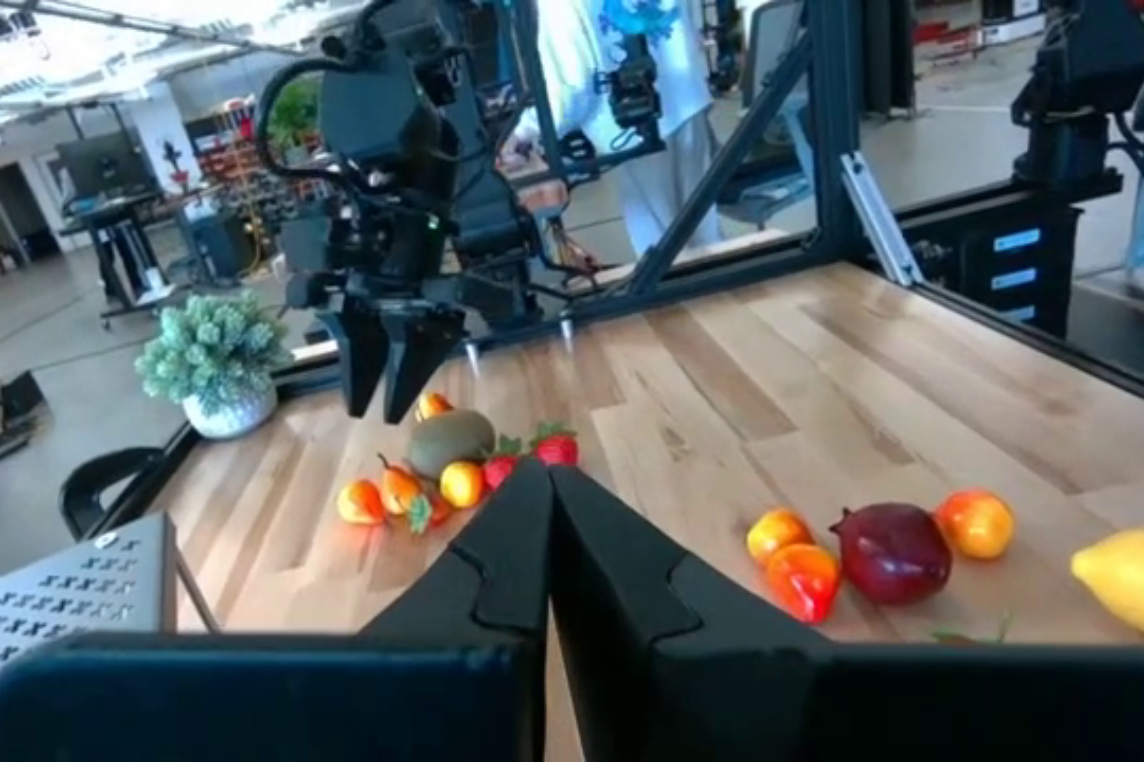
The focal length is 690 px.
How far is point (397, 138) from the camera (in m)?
0.39
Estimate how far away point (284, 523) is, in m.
0.55
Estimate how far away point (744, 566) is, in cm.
37.6
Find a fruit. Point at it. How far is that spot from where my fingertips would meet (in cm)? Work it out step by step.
Where the fingertips would meet: at (546, 505), depth ≈ 11.0 cm
Fruit: at (895, 551), depth ≈ 31.1 cm
Forward = object depth − fingertip depth = 31.1 − 11.0 = 20.1 cm
Right of the fingertips ≈ 17.8 cm
Down from the fingertips ≈ 5.7 cm
Total distance = √(forward² + right² + down²) = √(20.1² + 17.8² + 5.7²) = 27.4 cm
